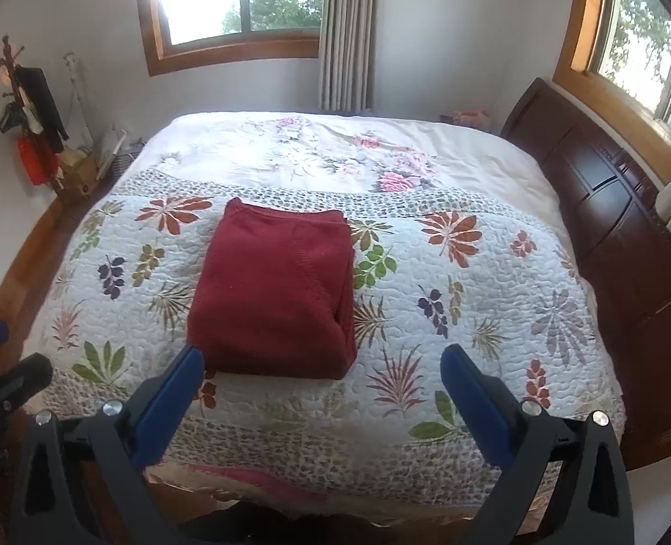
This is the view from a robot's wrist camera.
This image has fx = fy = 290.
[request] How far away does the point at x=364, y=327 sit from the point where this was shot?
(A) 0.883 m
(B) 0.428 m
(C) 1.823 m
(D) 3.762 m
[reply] B
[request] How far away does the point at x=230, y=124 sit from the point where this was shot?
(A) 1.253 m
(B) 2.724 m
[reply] A
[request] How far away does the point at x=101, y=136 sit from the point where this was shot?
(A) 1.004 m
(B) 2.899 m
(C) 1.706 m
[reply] C
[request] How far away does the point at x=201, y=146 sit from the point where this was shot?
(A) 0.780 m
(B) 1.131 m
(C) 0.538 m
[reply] B
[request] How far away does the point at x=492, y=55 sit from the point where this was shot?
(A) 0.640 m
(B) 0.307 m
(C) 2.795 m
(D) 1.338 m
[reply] D
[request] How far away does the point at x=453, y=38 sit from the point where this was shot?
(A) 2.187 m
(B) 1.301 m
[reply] B
